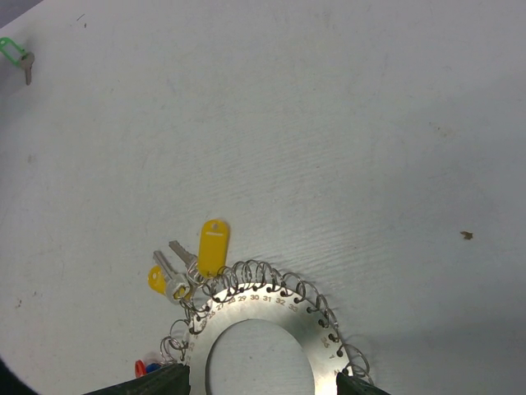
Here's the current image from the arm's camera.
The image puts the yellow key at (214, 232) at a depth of 260 mm.
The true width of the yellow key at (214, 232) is 23 mm.
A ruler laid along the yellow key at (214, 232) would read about 47 mm.
